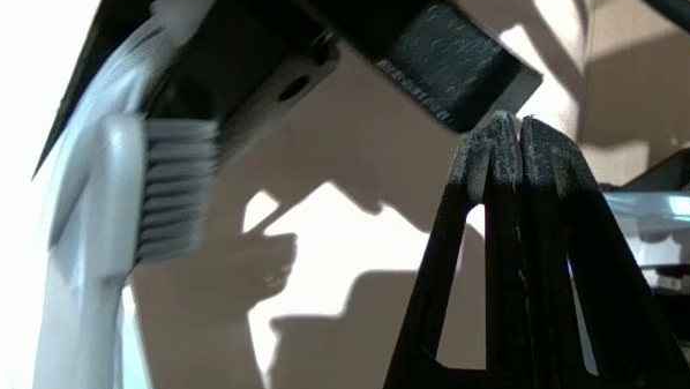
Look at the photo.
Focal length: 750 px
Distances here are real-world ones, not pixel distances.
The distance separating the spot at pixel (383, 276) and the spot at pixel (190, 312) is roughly 58 mm.
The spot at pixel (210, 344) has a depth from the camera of 232 mm.
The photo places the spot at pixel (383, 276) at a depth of 235 mm.
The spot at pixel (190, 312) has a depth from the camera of 234 mm.
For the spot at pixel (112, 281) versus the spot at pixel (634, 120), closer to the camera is the spot at pixel (112, 281).
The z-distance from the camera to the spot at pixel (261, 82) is 139 mm.
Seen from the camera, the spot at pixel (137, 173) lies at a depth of 108 mm.
